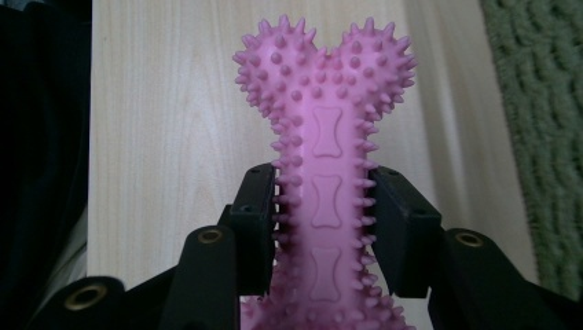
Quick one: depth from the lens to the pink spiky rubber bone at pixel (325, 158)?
7.6 centimeters

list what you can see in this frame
A pink spiky bone-shaped toy, black gripper fingers, a pale wood-grain surface, a green textured fabric or rug, and something dark at the left edge.

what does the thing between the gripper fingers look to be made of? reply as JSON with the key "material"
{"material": "rubber or soft plastic"}

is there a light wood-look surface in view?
Yes, there is.

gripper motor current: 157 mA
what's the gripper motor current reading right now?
The gripper motor current is 157 mA.

